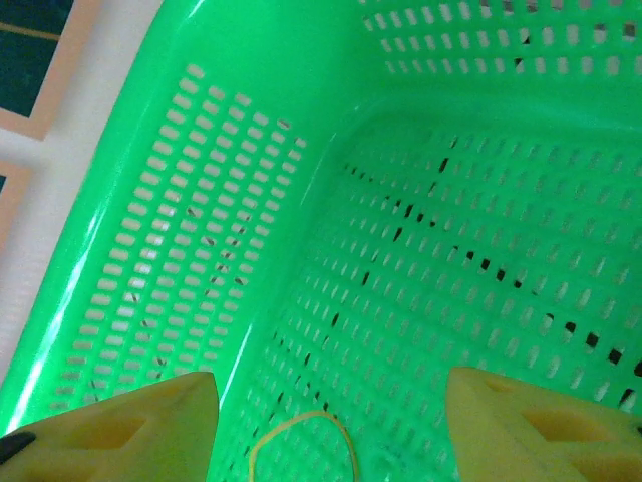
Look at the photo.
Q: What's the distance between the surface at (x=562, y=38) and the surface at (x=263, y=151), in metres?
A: 0.133
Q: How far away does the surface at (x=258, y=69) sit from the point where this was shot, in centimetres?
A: 18.0
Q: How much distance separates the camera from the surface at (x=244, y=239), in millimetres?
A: 216
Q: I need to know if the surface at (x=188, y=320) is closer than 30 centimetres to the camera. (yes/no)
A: Yes
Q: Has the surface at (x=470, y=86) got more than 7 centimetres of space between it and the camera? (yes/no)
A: Yes
